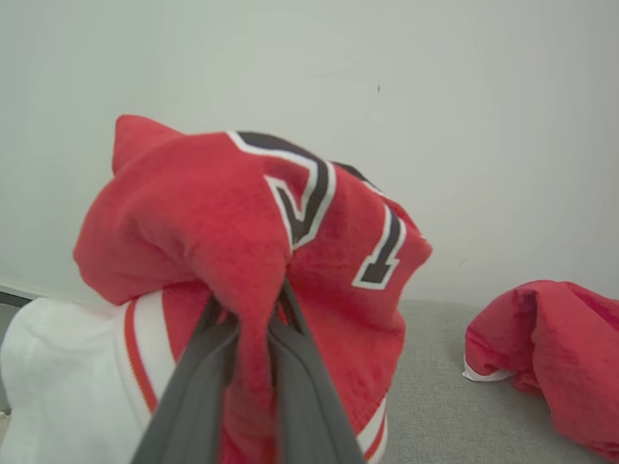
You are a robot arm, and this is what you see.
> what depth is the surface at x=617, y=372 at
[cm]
27 centimetres
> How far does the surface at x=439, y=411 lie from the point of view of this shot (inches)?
13 inches
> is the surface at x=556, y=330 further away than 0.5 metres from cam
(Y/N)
N
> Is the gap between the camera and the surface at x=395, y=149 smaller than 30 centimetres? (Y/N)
N
